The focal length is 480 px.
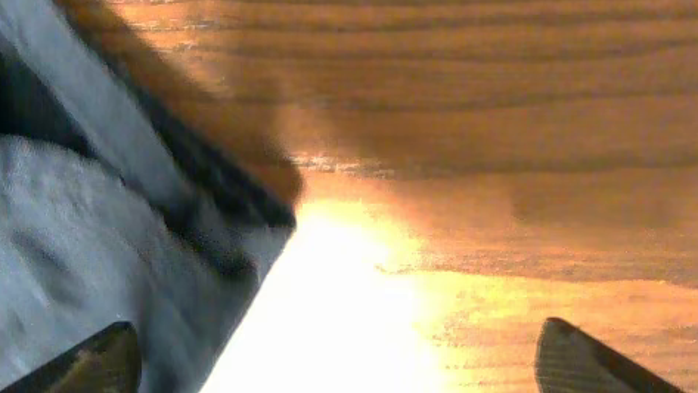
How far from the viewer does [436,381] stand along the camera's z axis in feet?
0.45

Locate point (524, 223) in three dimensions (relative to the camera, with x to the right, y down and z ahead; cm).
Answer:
(4.5, 0.7, 12.5)

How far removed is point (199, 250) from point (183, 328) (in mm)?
24

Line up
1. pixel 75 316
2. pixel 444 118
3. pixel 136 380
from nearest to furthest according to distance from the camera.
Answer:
1. pixel 136 380
2. pixel 444 118
3. pixel 75 316

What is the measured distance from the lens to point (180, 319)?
0.450 feet

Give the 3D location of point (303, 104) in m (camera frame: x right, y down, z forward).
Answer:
(-0.011, -0.023, 0.117)

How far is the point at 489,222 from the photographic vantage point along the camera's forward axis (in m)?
0.12

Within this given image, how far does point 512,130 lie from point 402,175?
0.096 ft

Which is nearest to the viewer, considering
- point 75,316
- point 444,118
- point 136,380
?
point 136,380

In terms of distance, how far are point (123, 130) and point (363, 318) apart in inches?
3.23

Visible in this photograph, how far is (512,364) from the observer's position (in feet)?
0.44

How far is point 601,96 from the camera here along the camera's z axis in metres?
0.12

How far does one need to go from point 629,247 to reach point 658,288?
0.049ft

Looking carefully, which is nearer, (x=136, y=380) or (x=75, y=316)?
(x=136, y=380)

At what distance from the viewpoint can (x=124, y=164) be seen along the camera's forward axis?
13.0 cm

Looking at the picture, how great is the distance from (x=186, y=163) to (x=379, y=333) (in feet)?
0.23

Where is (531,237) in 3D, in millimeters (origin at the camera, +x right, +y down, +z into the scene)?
(47, 10, 126)

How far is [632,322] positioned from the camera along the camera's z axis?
0.434 feet

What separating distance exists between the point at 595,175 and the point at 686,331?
53mm

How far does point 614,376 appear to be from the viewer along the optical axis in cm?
7.4

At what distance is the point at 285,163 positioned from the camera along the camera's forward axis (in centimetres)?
12.0

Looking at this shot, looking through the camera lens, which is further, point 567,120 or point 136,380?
point 567,120

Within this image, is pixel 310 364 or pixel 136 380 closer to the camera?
pixel 136 380
